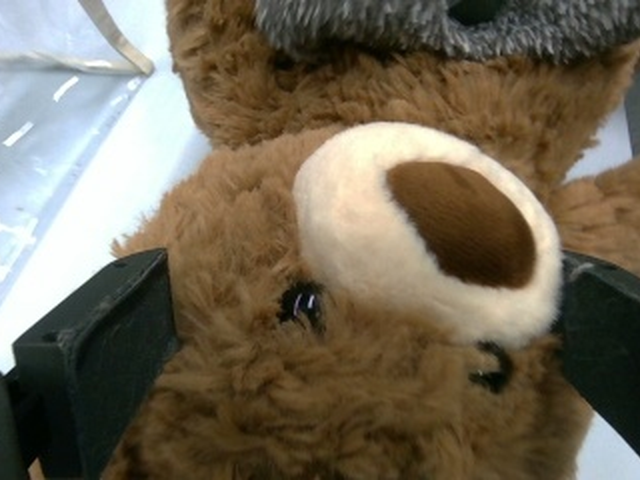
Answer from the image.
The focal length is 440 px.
So how far away from us is pixel (269,111) in this picture?
15.1 centimeters

Pixel (403,115) or pixel (229,253): which one is farther away from the camera?
pixel (403,115)

Do you think pixel (593,453) or pixel (425,193) is closer to the camera?
pixel (425,193)

distance camera pixel (353,187)
8.3 centimeters

Give the depth of pixel (339,371) relative to the camera.
7.9 centimeters

